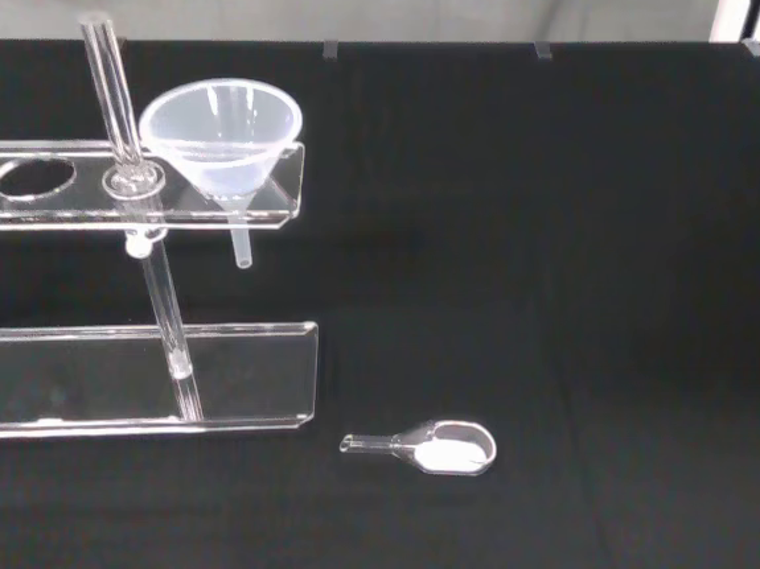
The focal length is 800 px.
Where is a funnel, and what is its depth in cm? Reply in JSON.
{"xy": [221, 130], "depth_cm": 49.5}
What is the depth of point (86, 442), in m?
0.558
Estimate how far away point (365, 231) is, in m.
0.743
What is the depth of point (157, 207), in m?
0.469
